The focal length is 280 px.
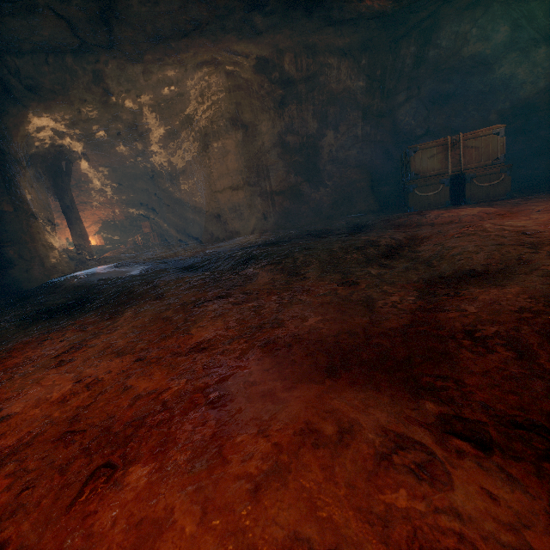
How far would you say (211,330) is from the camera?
206 centimetres

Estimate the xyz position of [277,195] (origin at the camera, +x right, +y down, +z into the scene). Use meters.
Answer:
(0.08, -2.89, 10.01)

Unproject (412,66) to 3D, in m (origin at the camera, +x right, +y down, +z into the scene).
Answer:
(4.55, -6.92, 9.13)

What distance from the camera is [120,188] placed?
627 inches

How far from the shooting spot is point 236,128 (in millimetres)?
9078

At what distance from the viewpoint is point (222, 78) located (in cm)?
838

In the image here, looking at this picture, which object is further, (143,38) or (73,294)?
(143,38)

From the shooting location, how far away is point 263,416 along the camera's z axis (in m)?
1.04

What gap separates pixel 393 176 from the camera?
35.6 feet

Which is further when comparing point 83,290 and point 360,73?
point 360,73

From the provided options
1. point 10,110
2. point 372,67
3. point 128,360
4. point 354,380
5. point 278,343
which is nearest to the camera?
point 354,380

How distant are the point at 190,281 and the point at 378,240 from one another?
2.68 meters

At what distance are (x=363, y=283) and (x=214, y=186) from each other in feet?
25.7

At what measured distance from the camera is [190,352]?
177cm

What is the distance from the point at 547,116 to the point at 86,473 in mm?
13090

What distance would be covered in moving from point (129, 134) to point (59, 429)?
469 inches

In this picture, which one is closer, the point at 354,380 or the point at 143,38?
the point at 354,380

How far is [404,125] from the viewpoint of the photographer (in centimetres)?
1044

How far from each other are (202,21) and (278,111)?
144 inches

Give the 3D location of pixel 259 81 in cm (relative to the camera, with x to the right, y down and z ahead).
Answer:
(-49, -595, 844)

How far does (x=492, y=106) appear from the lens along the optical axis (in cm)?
878

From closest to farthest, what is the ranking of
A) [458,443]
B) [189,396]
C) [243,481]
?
1. [243,481]
2. [458,443]
3. [189,396]

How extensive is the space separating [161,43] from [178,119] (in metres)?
2.57
